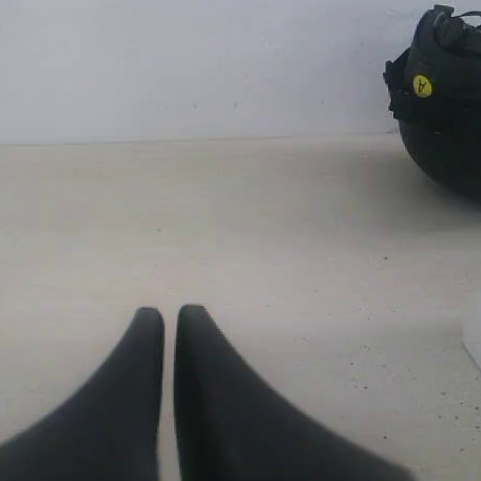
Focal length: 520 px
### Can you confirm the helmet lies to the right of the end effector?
Yes

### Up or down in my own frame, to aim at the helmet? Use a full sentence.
To point straight at the helmet, the robot's hand shifts in its camera picture up.

